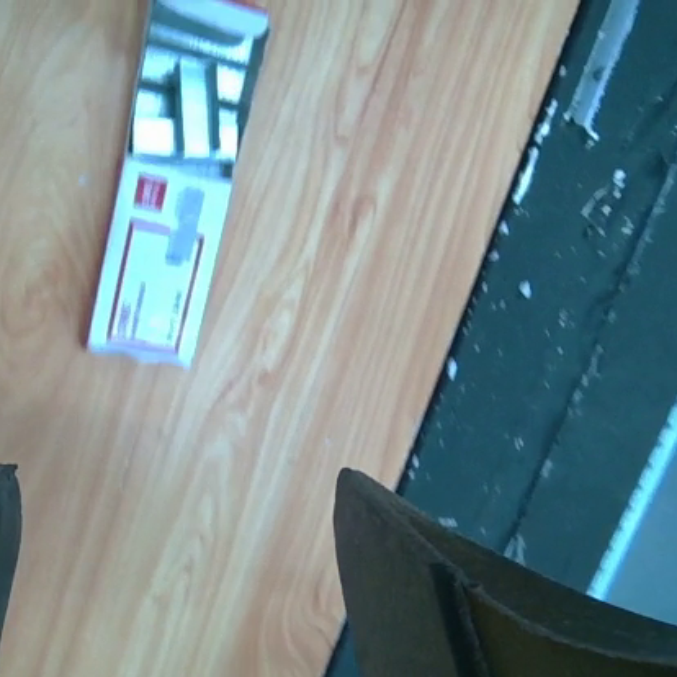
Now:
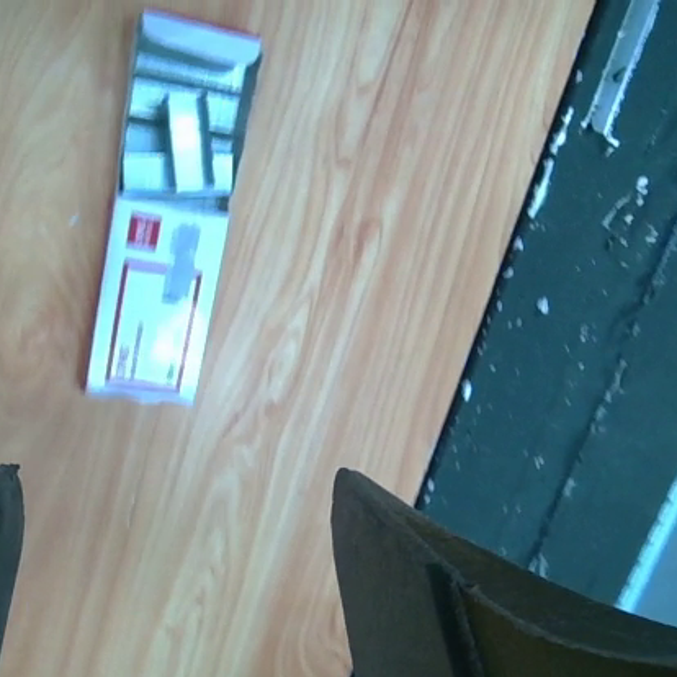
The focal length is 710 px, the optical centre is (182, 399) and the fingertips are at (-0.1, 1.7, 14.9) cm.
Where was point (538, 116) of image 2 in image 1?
[524, 107]
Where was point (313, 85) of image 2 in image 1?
[315, 64]
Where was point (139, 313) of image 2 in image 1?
[142, 273]
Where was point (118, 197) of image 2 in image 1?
[127, 158]
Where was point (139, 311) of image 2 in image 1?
[142, 271]
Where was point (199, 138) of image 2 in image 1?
[207, 106]
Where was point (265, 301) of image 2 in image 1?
[263, 270]
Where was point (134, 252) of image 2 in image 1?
[140, 213]
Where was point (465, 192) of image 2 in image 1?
[454, 175]
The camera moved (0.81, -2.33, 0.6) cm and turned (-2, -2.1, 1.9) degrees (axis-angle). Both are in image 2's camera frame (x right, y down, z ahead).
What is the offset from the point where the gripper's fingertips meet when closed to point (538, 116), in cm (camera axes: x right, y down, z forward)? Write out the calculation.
In image 1: (524, 107)
Lens distortion: small
Corrected for the turn = (524, 107) rotated by (2, 2.1, -1.9) degrees = (552, 60)
Shift in y = 60 - 116 = -56 px
Pixels from centre = 60 - 399 = -339 px
Depth = (focal length · move down - pixels from centre · move ahead) / shift = (710 · (-2.33) - (-339) · 0.6) / (-56) = (-1654.3 - (-203.4)) / (-56) = -1450.9 / (-56) = 25.9 cm
Right of the camera = (x - centre x) · depth / focal length = (538 - 182) · 25.9 / 710 = 13.0 cm
Down from the camera = (y - centre y) · depth / focal length = (116 - 399) · 25.9 / 710 = -10.3 cm
From the fingertips = (right, down, depth) - fingertips = (13.0, -10.3, 25.9) - (-0.1, 1.7, 14.9) = (13.1, -12.0, 11.0) cm
Between the fingers? no
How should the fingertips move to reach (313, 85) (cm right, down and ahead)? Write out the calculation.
In image 1: (315, 64)
Lens distortion: small
Corrected for the turn = (315, 64) rotated by (2, 2.1, -1.9) degrees = (333, 26)
Shift in y = 26 - 85 = -59 px
Pixels from centre = 26 - 399 = -373 px
Depth = (focal length · move down - pixels from centre · move ahead) / shift = (710 · (-2.33) - (-373) · 0.6) / (-59) = (-1654.3 - (-223.8)) / (-59) = -1430.5 / (-59) = 24.2 cm
Right of the camera = (x - centre x) · depth / focal length = (313 - 182) · 24.2 / 710 = 4.5 cm
Down from the camera = (y - centre y) · depth / focal length = (85 - 399) · 24.2 / 710 = -10.7 cm
From the fingertips = (right, down, depth) - fingertips = (4.5, -10.7, 24.2) - (-0.1, 1.7, 14.9) = (4.6, -12.4, 9.3) cm
Between the fingers? no
